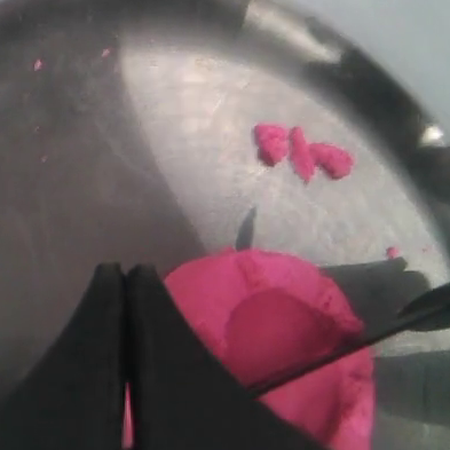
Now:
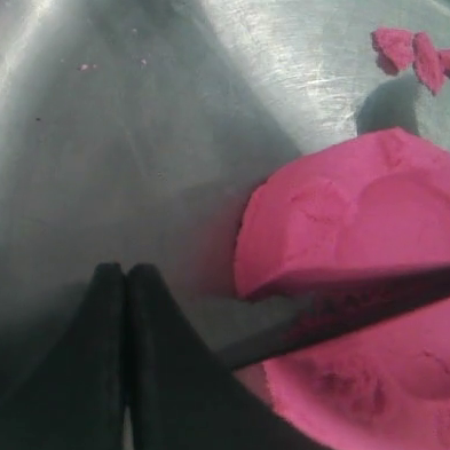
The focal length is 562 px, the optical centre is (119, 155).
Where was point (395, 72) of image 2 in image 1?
[272, 164]
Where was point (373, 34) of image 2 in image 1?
[254, 130]
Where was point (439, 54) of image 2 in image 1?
[310, 147]
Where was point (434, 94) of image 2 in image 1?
[306, 184]
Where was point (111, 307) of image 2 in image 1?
on the gripper
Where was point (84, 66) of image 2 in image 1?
out of view
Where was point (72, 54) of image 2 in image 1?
out of view
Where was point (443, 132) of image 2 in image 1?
[313, 219]
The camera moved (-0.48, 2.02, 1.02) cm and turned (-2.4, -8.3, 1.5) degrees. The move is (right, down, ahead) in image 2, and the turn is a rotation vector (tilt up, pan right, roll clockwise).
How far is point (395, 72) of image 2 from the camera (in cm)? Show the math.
In image 1: (272, 164)
Lens distortion: small
With the camera's turn undone = (272, 164) rotated by (2.4, 8.3, -1.5) degrees = (364, 135)
Parallax in y = 135 − 72 = 63 px
Pixels from centre = 135 − 155 = -20 px
Depth = (focal length × move down − pixels from centre × move ahead) / parallax = (562 × 2.02 − (-20) × 1.02) / 63 = (1135.24 − (-20.4)) / 63 = 1155.64 / 63 = 18.3 cm
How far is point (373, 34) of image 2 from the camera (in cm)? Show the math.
In image 1: (254, 130)
Lens distortion: small
With the camera's turn undone = (254, 130) rotated by (2.4, 8.3, -1.5) degrees = (343, 100)
Parallax in y = 100 − 34 = 66 px
Pixels from centre = 100 − 155 = -55 px
Depth = (focal length × move down − pixels from centre × move ahead) / parallax = (562 × 2.02 − (-55) × 1.02) / 66 = (1135.24 − (-56.1)) / 66 = 1191.34 / 66 = 18.1 cm
